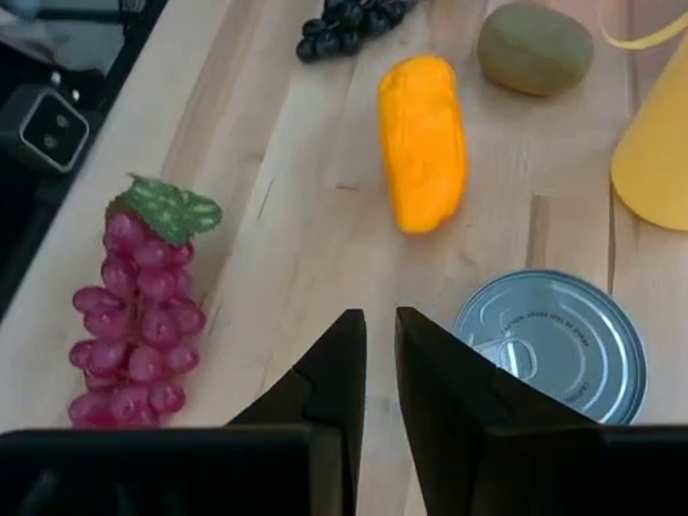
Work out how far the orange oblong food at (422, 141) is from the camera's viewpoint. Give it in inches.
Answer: Looks like 10.0 in.
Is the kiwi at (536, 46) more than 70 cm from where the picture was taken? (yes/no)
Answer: No.
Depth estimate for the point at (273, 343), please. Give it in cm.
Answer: Maybe 27.1 cm.
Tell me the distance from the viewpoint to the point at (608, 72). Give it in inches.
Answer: 12.1 in, roughly.
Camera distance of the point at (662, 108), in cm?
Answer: 21.3 cm or so.
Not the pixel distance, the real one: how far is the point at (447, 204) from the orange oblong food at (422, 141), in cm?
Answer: I get 3.7 cm.
